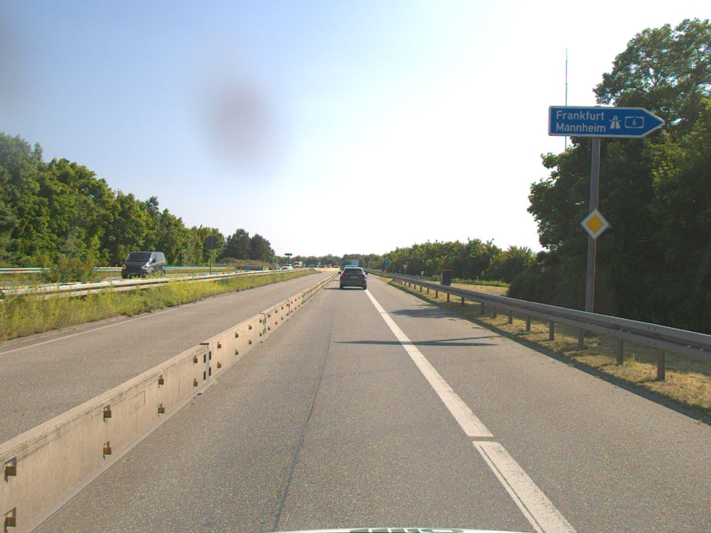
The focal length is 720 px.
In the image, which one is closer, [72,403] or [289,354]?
[72,403]

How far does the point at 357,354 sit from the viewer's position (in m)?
13.0

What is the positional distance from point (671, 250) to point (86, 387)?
70.4ft

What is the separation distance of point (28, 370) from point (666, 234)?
69.3ft

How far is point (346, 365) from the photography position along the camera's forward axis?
1149 centimetres

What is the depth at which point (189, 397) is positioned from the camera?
7872 mm

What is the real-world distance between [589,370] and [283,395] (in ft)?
16.9

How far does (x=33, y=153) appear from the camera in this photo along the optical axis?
59.3m

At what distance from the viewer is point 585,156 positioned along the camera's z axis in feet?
108

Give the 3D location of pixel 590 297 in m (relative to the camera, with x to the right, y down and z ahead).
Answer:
(8.81, 1.10, 26.75)

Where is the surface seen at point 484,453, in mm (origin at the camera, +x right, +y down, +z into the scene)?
(1094, 1512, 6081)

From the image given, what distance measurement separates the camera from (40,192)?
52232 millimetres

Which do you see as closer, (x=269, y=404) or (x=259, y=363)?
(x=269, y=404)

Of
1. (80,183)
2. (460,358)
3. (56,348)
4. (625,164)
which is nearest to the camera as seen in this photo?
(460,358)

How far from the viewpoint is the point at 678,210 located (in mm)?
24195

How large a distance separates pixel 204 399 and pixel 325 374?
8.27 feet

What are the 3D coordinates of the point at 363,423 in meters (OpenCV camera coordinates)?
(0.08, 1.51, 7.23)

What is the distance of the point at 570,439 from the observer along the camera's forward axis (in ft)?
21.8

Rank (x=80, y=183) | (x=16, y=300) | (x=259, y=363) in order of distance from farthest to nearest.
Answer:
(x=80, y=183), (x=16, y=300), (x=259, y=363)

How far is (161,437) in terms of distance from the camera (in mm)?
6661

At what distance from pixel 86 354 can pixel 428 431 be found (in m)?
7.94

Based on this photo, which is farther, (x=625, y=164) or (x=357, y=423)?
(x=625, y=164)

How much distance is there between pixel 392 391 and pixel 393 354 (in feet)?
13.1
